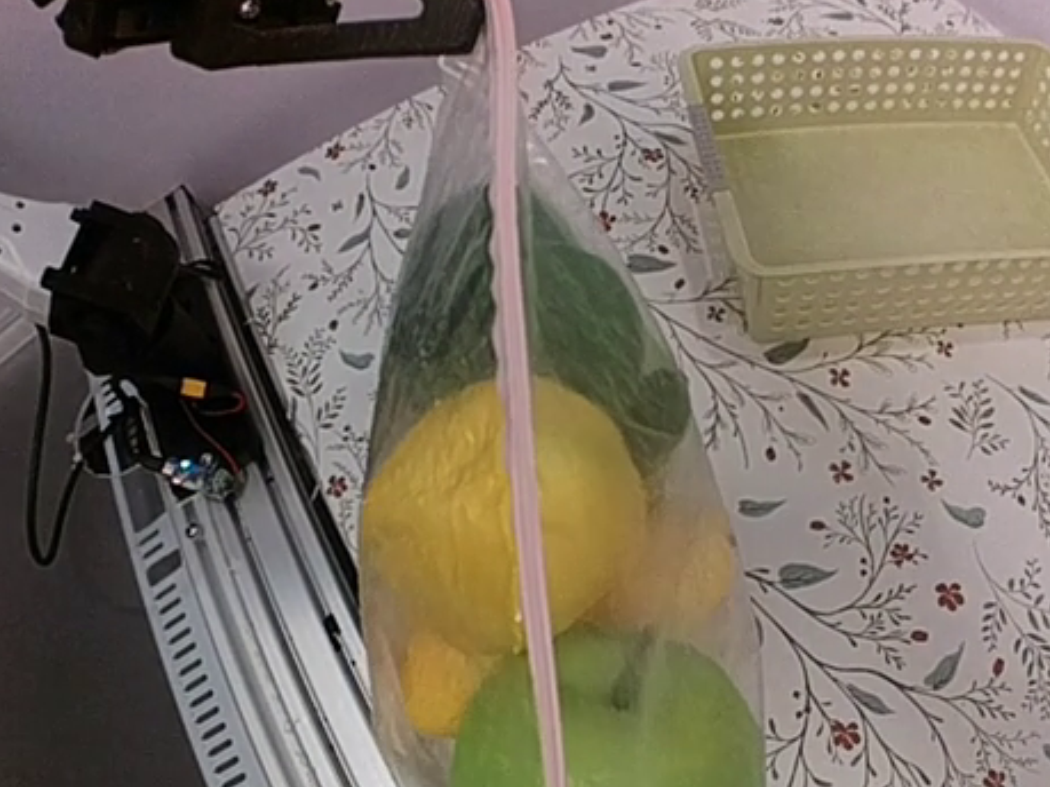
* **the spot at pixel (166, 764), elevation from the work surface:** 0cm.
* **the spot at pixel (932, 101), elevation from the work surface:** 3cm.
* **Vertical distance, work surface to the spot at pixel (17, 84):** 18cm.
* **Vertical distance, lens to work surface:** 40cm.
